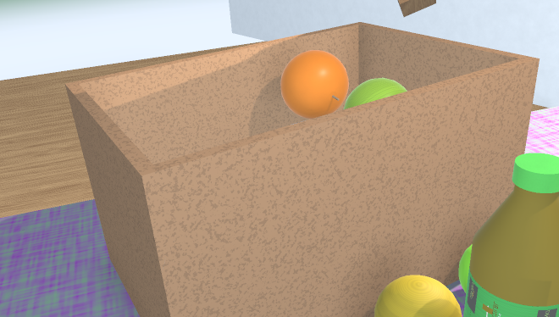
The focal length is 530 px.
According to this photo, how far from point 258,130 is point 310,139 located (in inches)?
10.97

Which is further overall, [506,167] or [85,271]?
[85,271]

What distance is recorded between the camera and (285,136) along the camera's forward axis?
0.376 metres

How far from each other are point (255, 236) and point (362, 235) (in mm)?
108

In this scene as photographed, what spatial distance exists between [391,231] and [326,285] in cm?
7.7

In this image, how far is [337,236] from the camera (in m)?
0.439

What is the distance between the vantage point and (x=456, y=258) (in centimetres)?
54.0

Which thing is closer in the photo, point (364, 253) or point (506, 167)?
point (364, 253)

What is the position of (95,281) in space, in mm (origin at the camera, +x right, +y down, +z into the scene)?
(-210, 141, 589)

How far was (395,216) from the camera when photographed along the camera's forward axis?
468 mm

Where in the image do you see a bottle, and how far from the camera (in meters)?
(522, 279), 0.331 meters

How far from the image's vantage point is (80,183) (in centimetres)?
261.6

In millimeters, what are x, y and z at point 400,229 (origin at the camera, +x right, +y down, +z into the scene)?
(109, 64, 477)

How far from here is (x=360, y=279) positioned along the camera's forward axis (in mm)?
473

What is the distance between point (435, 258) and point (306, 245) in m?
0.167

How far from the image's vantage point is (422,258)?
0.510 meters

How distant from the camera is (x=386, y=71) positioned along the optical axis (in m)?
0.664
